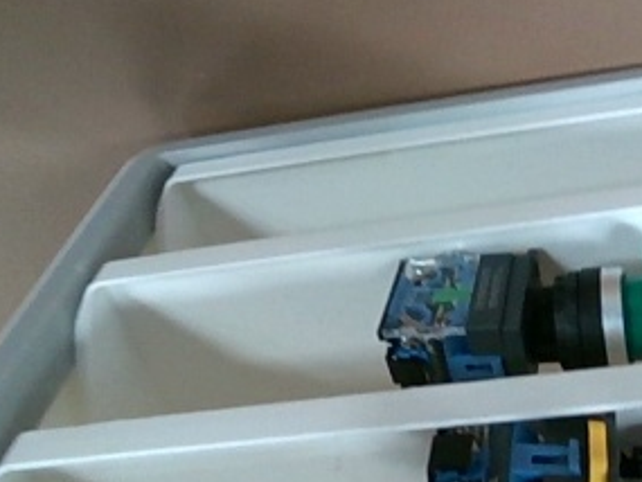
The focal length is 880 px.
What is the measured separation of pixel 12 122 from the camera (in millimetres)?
369

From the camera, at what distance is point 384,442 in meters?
0.204

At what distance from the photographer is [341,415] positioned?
21.0 cm

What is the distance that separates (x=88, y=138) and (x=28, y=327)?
0.121 m

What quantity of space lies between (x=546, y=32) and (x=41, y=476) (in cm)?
21.2

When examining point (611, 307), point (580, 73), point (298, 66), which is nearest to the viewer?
point (611, 307)

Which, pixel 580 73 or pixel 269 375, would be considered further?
pixel 580 73

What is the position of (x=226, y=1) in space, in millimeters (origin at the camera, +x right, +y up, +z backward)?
(-34, 88, -319)

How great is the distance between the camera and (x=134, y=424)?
0.228 metres

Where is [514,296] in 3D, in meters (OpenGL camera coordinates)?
(0.054, -0.015, -0.239)

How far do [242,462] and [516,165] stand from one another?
14.8 cm

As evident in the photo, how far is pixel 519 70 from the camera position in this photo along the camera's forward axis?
313 millimetres

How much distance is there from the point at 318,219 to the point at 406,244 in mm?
74

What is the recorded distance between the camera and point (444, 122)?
316mm

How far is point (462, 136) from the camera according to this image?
305 millimetres

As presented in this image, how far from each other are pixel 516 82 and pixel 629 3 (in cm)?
4.9

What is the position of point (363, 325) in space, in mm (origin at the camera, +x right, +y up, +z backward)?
(14, -26, -272)

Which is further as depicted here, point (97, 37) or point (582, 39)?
point (97, 37)

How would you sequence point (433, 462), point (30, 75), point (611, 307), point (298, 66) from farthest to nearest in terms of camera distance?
point (30, 75)
point (298, 66)
point (611, 307)
point (433, 462)

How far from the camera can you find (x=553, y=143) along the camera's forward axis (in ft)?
0.978

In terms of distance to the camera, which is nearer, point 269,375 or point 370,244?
point 370,244

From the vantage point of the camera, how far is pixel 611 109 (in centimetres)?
29.2
